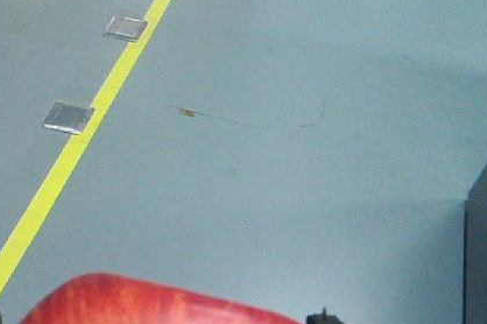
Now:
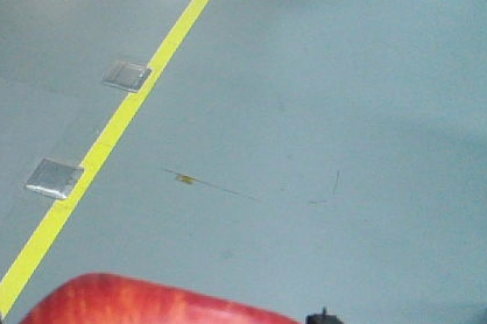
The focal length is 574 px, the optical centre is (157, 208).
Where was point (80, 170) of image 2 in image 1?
[92, 110]
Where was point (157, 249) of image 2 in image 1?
[168, 171]
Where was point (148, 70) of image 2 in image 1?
[145, 22]
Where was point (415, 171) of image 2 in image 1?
[393, 97]
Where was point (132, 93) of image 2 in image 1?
[132, 43]
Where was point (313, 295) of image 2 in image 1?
[310, 201]
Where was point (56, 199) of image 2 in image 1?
[72, 135]
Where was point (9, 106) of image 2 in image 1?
[19, 58]
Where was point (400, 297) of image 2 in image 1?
[385, 198]
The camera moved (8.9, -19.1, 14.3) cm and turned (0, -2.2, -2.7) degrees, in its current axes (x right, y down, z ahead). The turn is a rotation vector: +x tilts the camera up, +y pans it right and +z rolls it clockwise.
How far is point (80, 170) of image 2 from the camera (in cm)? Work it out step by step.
Match in image 1: (92, 110)
Lens distortion: small
Without the rotation = (92, 110) rotated by (0, 2.2, 2.7) degrees = (119, 108)
Parallax in y = 108 - 170 = -62 px
Pixels from centre = 108 - 208 = -100 px
Depth = (focal length · move down - pixels from centre · move ahead) / parallax = (574 · (-19.1) - (-100) · 14.3) / (-62) = (-10963.4 - (-1430)) / (-62) = -9533.4 / (-62) = 153.8 cm
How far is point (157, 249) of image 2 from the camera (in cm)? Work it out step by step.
Match in image 1: (168, 171)
Lens distortion: small
Without the rotation = (168, 171) rotated by (0, 2.2, 2.7) degrees = (192, 172)
Parallax in y = 172 - 249 = -77 px
Pixels from centre = 172 - 208 = -36 px
Depth = (focal length · move down - pixels from centre · move ahead) / parallax = (574 · (-19.1) - (-36) · 14.3) / (-77) = (-10963.4 - (-514.8)) / (-77) = -10448.6 / (-77) = 135.7 cm
